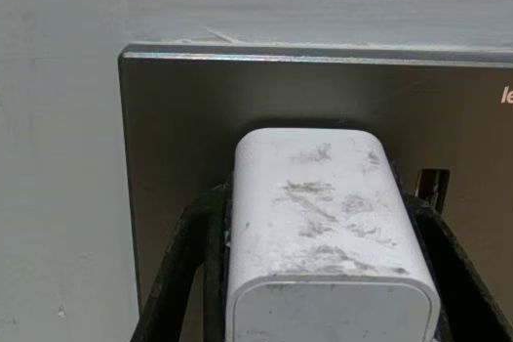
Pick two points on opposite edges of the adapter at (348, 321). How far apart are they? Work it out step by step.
Actual size ~ 3.0 cm
Edges: (225, 317), (436, 324)
Apparent size = sqrt((436 - 225)**2 + (324 - 317)**2) = 211 px
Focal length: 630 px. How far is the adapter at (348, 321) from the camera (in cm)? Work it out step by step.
Depth = focal length * actual size / apparent size = 630 * 3.0 / 211 = 9.0 cm
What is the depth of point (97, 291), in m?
0.15
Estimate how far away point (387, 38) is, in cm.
11.9
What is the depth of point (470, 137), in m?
0.12
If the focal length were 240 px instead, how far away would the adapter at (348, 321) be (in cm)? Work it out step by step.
Depth = focal length * actual size / apparent size = 240 * 3.0 / 211 = 3.4 cm
